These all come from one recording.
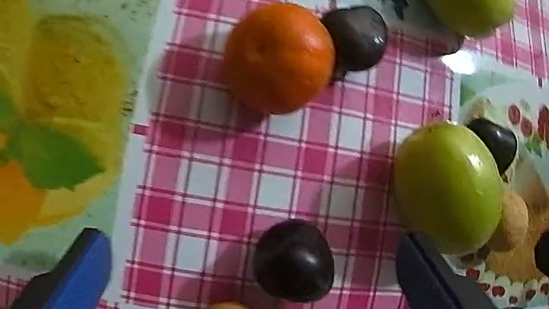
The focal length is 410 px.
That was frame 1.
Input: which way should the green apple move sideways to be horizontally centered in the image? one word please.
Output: left
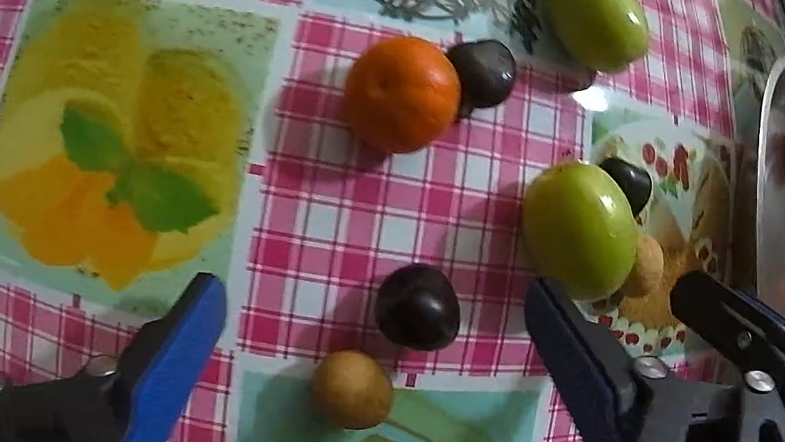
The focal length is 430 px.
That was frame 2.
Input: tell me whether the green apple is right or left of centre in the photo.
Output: right
